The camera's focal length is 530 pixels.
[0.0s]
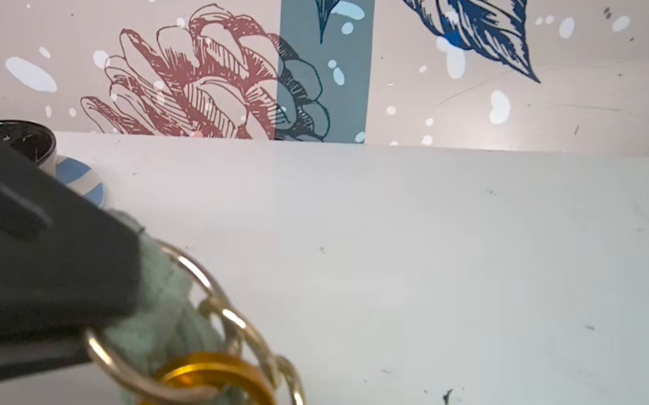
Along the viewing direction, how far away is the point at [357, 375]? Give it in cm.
Around 28.4 centimeters.
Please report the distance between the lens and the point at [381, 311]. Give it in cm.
Around 33.0 centimeters.
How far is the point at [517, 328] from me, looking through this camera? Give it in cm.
Around 33.1 centimeters.
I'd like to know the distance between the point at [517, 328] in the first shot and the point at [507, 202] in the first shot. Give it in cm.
Around 13.8 centimeters.
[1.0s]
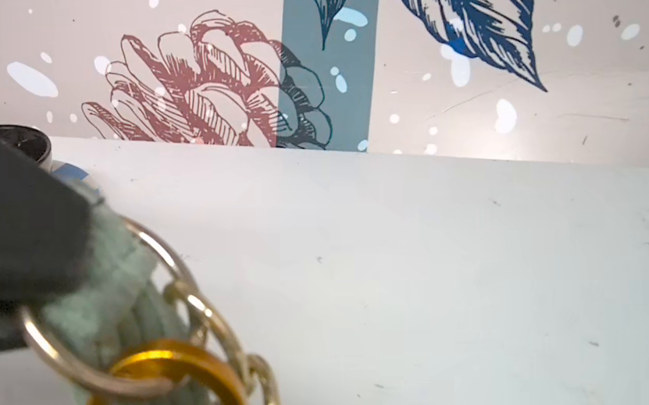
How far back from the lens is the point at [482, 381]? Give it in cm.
Around 29.3 centimeters.
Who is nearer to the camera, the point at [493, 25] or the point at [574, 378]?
The point at [574, 378].
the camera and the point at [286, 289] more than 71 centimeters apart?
No.
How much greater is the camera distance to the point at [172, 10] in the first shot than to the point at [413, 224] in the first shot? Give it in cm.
Around 11.0 centimeters.
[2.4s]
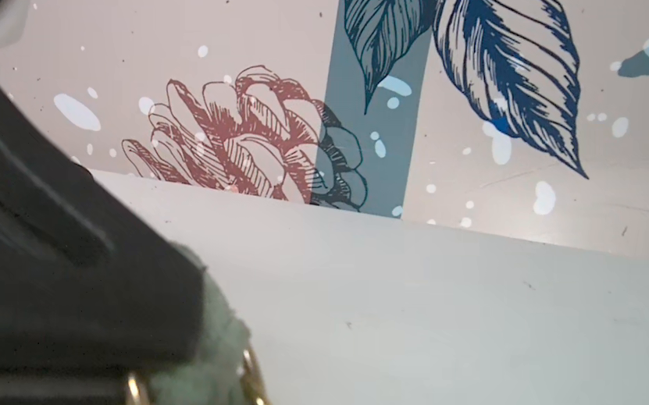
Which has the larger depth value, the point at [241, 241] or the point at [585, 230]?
The point at [585, 230].
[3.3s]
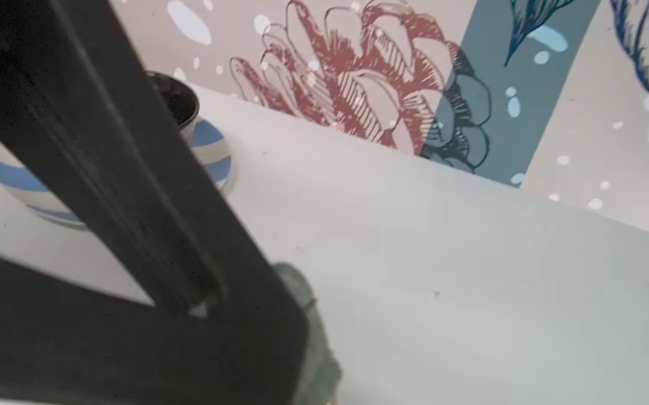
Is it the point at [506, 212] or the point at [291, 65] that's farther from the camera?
The point at [291, 65].
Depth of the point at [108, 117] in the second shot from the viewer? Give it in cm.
Around 55.5 centimeters.
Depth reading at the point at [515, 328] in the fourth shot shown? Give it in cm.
Around 37.6 centimeters.
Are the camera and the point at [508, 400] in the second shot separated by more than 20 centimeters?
Yes.
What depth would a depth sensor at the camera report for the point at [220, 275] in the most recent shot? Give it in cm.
Around 6.9 centimeters.
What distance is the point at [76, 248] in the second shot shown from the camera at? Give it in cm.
Around 6.2 centimeters.
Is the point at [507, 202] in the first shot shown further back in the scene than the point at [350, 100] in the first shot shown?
No.
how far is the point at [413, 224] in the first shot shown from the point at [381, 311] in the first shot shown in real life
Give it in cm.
Around 10.0 centimeters.
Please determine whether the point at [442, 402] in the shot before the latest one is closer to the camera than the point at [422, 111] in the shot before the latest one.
Yes.
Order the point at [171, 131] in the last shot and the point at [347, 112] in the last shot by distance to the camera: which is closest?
The point at [171, 131] in the last shot.
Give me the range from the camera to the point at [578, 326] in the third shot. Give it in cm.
Around 41.8 centimeters.
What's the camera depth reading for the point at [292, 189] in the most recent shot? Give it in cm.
Around 45.2 centimeters.
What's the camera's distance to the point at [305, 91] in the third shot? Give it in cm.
Around 55.0 centimeters.
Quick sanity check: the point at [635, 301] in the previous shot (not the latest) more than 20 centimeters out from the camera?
Yes.
